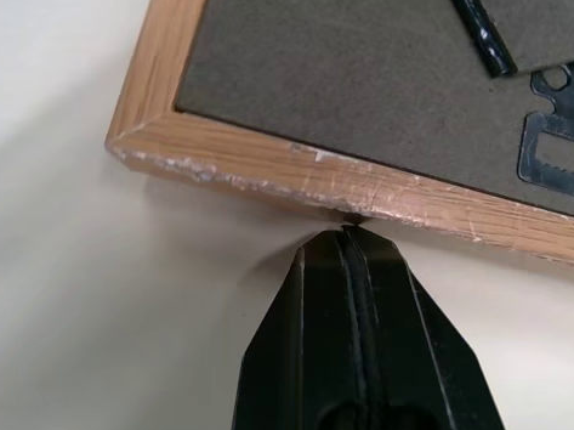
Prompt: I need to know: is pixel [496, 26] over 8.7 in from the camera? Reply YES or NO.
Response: NO

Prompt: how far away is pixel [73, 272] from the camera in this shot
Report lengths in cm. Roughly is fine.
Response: 10

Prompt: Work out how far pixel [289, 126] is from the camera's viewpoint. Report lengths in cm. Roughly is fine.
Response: 8

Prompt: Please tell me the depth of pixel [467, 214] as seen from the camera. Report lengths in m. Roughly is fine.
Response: 0.08

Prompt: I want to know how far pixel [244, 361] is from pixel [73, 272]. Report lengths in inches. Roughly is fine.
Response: 2

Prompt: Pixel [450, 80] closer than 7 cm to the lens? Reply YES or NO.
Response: NO

